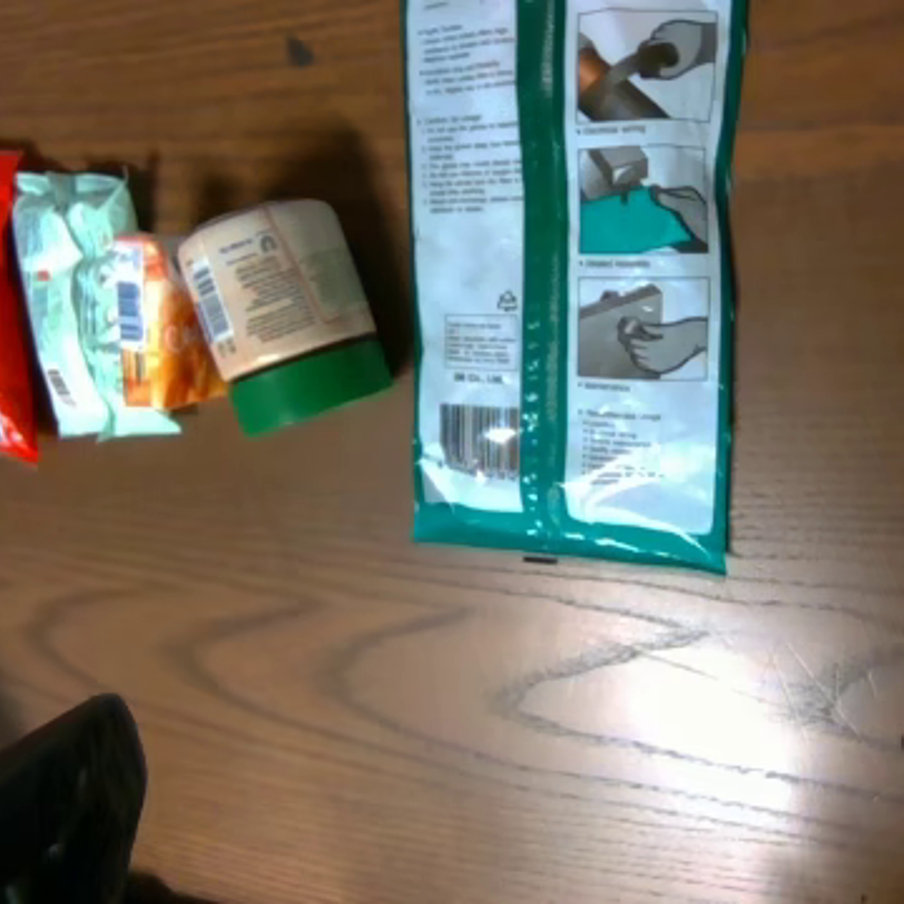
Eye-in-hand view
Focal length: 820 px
Question: What's the vertical misalignment between the gripper heading and the pale green packet at 74,209, seen in the wrist cam?
Answer: up by 0.6 in

Question: how far in front of the tool tip is the pale green packet at 74,209, along the approach
Answer: 12.5 in

Question: Tell me which way, left or right, the TCP should go for the pale green packet at 74,209.
Answer: left

